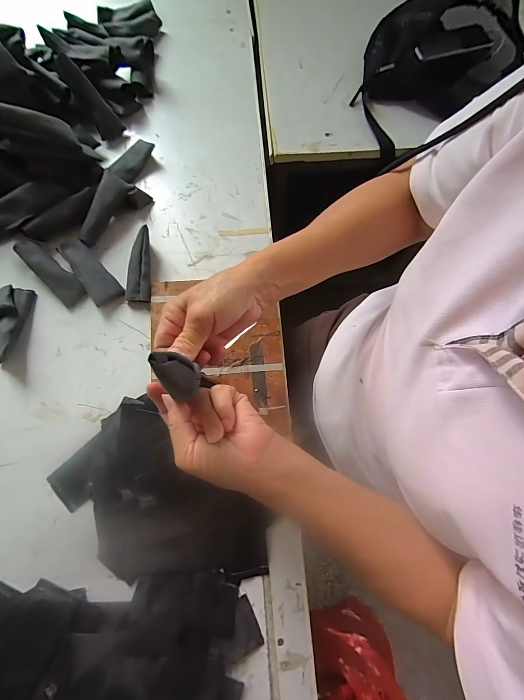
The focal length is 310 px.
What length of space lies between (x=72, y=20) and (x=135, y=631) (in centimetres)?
87.8

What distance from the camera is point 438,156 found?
259mm

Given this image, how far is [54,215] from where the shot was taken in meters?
0.442

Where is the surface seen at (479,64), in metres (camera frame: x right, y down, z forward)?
(0.353, -0.464, 0.500)

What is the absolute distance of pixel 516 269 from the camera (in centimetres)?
17.7

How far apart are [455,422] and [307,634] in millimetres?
341

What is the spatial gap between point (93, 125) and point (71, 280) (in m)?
0.266

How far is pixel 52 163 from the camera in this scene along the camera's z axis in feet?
1.406

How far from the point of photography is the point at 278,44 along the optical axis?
2.356 ft

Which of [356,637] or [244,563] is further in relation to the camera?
[356,637]

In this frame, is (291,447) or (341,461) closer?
(291,447)

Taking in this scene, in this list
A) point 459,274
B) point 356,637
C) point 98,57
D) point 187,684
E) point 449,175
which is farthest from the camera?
point 356,637

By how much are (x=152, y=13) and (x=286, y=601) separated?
0.919 meters

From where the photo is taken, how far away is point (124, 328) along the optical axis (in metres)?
0.437

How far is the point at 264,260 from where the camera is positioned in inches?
10.87

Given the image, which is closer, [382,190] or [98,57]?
[382,190]

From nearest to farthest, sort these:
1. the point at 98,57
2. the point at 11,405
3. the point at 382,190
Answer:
1. the point at 382,190
2. the point at 11,405
3. the point at 98,57

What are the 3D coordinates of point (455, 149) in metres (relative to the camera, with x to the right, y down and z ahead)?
(0.151, -0.156, 0.239)

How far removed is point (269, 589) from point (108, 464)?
248mm

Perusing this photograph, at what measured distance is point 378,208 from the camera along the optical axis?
29.3 cm

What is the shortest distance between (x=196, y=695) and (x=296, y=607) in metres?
0.134

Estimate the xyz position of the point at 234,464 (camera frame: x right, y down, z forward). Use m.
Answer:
(-0.021, 0.087, 0.235)

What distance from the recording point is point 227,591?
0.367 meters
